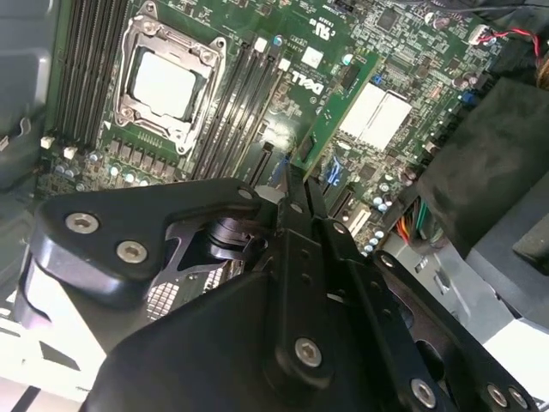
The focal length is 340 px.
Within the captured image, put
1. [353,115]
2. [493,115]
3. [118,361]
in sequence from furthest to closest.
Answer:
[353,115]
[493,115]
[118,361]

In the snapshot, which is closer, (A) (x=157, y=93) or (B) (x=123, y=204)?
(B) (x=123, y=204)

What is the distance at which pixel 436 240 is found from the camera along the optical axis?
0.244 meters

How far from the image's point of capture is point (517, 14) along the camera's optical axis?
23.2cm

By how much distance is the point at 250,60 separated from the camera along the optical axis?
10.12 inches

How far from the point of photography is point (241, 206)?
113 millimetres

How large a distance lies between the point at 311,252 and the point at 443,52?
22.5cm

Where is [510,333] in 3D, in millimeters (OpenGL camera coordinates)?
(128, -70, -181)

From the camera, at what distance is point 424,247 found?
9.88 inches

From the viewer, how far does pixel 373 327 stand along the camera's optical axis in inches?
3.11

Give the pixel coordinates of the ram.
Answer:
[339, 103]

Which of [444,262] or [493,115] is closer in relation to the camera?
[493,115]

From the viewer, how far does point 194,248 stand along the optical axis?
0.109 m

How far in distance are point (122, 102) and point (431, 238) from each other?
0.866 feet

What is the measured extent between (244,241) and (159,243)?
0.041 metres

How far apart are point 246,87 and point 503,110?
178mm

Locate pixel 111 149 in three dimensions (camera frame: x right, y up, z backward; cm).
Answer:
(-14.2, 4.7, -29.7)

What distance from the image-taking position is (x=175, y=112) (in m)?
0.276
